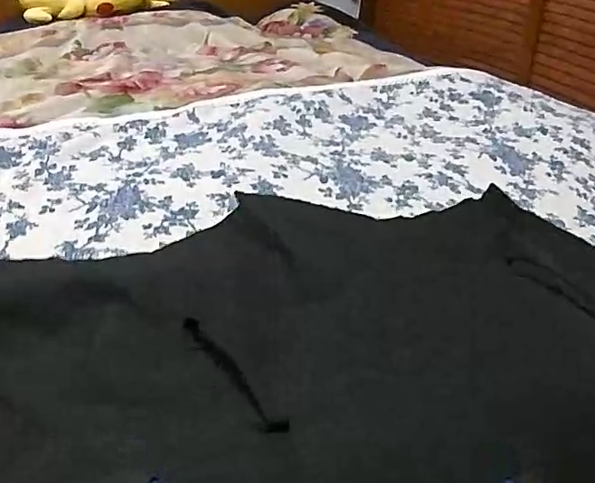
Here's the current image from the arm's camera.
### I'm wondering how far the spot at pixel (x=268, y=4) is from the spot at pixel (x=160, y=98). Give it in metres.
1.18

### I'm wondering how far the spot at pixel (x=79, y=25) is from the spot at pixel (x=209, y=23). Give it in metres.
0.35

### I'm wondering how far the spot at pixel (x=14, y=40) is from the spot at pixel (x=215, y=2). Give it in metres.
0.70

